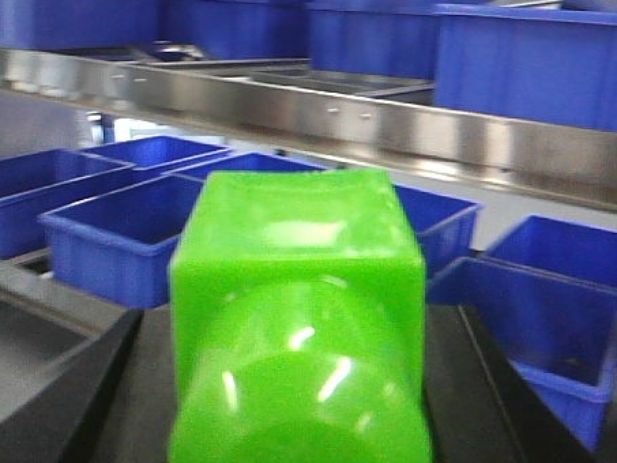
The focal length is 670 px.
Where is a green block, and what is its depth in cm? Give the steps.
Pixel: (297, 271)
Opposite edges: (173, 343), (424, 343)
Size in the image = 424 - 173 = 251 px
Physical size ≈ 3.4 cm
Depth = focal length × physical size / size in the image = 670 × 3.4 / 251 = 9.1 cm
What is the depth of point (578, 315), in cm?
140.7
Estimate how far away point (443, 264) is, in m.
1.693
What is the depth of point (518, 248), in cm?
179.0
